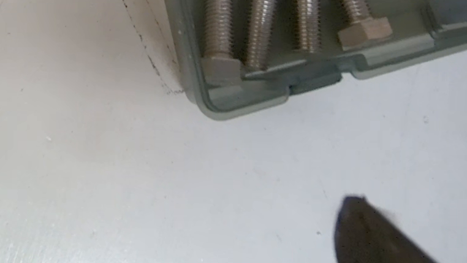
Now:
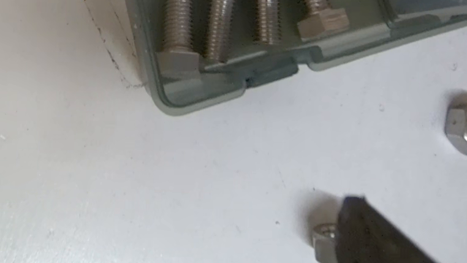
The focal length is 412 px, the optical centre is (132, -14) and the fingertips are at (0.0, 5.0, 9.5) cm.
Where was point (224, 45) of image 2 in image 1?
[264, 53]
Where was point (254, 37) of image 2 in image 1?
[294, 45]
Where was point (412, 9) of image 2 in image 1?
[457, 19]
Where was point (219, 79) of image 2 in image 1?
[260, 86]
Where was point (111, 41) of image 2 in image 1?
[152, 48]
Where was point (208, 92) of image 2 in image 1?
[249, 98]
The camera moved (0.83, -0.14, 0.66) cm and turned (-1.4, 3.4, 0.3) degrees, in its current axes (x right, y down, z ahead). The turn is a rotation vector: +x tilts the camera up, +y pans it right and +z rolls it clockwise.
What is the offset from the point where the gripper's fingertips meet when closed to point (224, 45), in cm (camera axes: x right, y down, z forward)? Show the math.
In image 1: (264, 53)
Lens distortion: small
With the camera's turn undone = (264, 53) rotated by (1.4, -3.4, -0.3) degrees = (237, 41)
Disparity in x = 237 − 224 = 13 px
Pixels from centre = 237 − 132 = 105 px
Depth = (focal length × move right − pixels from centre × move ahead) / disparity = (412 × 0.83 − 105 × 0.66) / 13 = (341.96 − 69.3) / 13 = 272.66 / 13 = 21.0 cm
Right of the camera ≈ 4.6 cm
Down from the camera ≈ 2.8 cm
From the fingertips = (right, down, depth) − fingertips = (4.6, 2.8, 21.0) − (0.0, 5.0, 9.5) = (4.6, -2.2, 11.5) cm
Between the fingers? no
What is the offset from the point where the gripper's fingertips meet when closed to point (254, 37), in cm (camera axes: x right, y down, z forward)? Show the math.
In image 1: (294, 45)
Lens distortion: small, but non-square pixels can throw off triangulation
Depth by eye ≈ 21.1 cm
Right of the camera ≈ 6.2 cm
Down from the camera ≈ 2.4 cm
From the fingertips = (right, down, depth) − fingertips = (6.2, 2.4, 21.1) − (0.0, 5.0, 9.5) = (6.2, -2.6, 11.6) cm
Between the fingers? no
